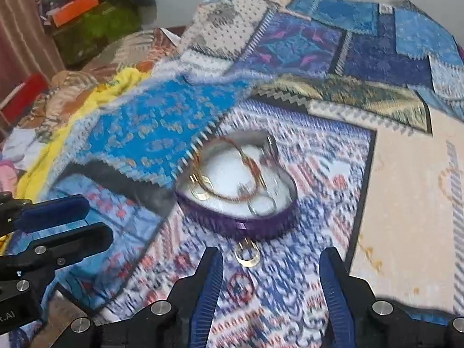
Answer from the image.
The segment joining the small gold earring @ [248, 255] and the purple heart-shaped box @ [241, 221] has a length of 0.03 m.
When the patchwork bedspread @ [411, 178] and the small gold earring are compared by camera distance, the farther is the patchwork bedspread.
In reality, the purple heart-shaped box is 0.10 m wide.
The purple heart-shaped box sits 0.20 m from the camera.
